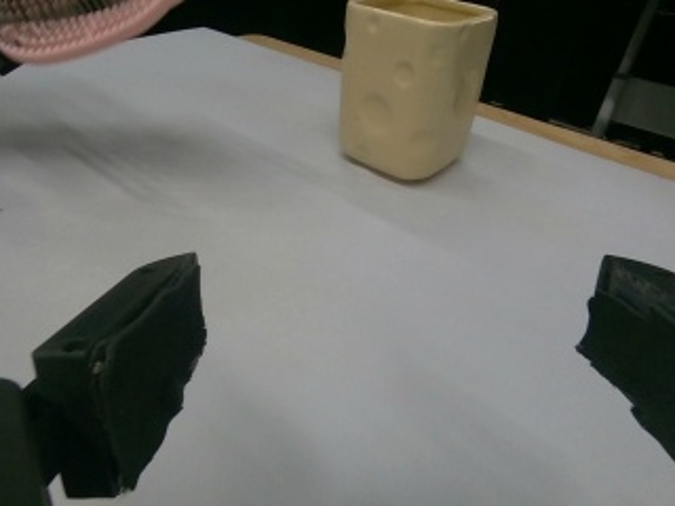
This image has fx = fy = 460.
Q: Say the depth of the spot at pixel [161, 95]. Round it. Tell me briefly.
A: The range from the camera to the spot at pixel [161, 95] is 17 in.
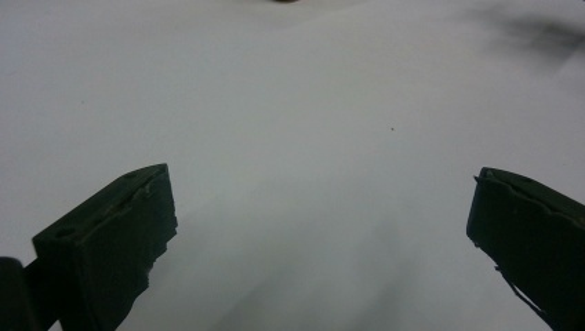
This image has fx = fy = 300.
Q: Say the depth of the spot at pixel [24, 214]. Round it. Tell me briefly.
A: The range from the camera to the spot at pixel [24, 214] is 6 in.
